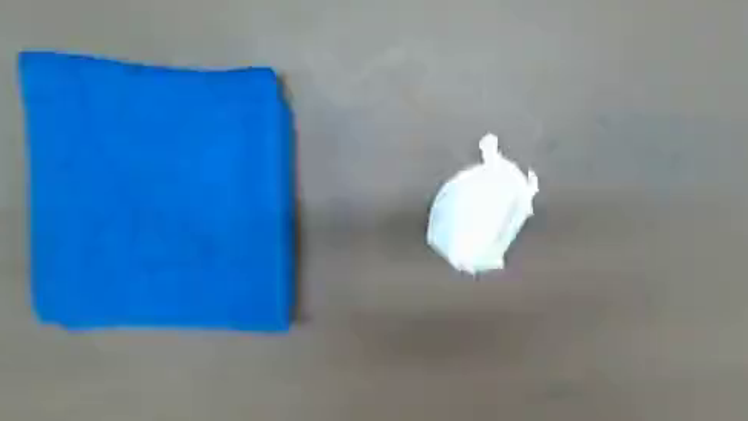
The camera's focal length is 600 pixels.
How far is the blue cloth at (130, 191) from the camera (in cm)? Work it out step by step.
Physical size ≈ 17.6 cm
Opposite edges: (29, 191), (295, 191)
Size in pixels = 295 - 29 = 266 px
Depth = focal length × physical size / size in pixels = 600 × 17.6 / 266 = 39.7 cm
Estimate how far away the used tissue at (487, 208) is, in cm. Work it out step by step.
Physical size ≈ 8.0 cm
Opposite edges: (445, 259), (520, 169)
Size in pixels = √((520 - 445)² + (259 - 169)²) = 117 px
Depth = focal length × physical size / size in pixels = 600 × 8.0 / 117 = 41.0 cm
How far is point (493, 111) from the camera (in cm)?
42.9
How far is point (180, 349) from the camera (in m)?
0.461
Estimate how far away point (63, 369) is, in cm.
46.4
